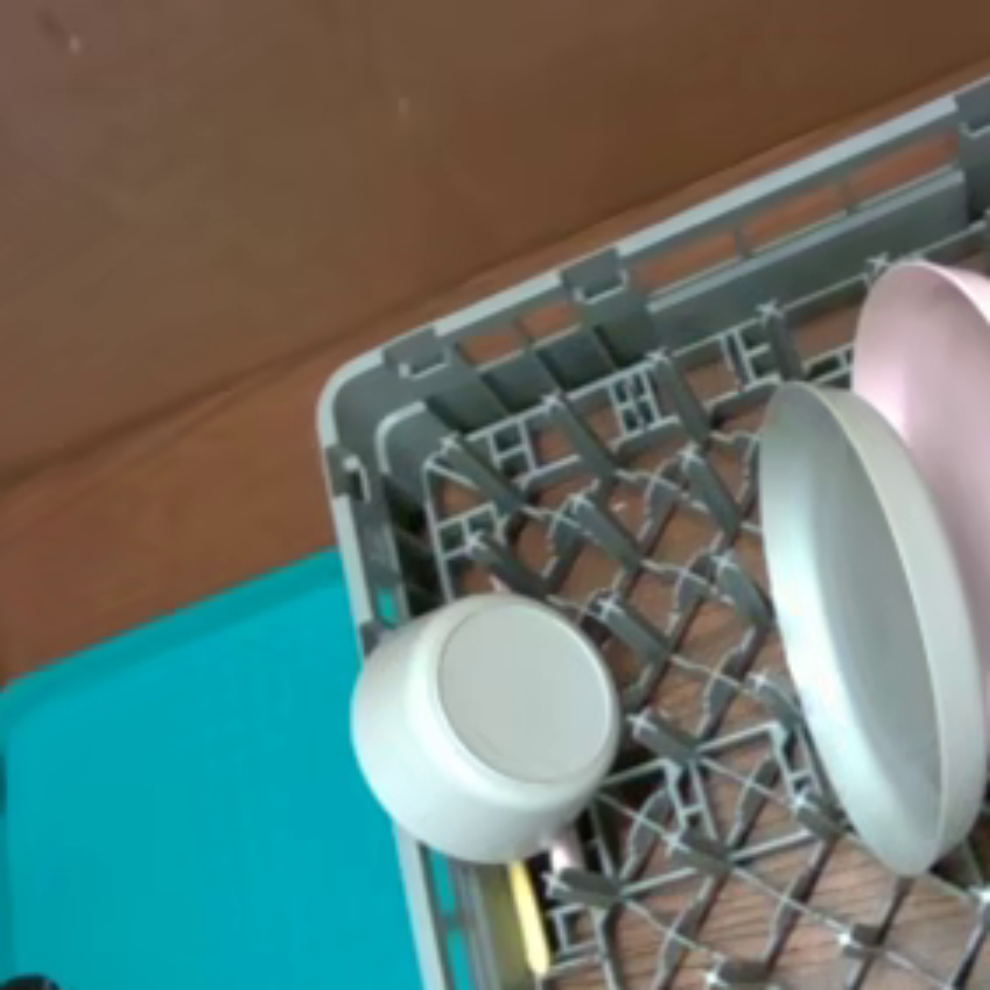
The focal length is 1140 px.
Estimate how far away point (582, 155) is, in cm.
60.6
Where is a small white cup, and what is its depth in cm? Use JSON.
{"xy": [488, 715], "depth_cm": 46.2}
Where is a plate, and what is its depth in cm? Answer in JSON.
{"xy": [960, 369], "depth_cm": 41.9}
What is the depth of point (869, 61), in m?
0.584
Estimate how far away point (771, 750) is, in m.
0.517
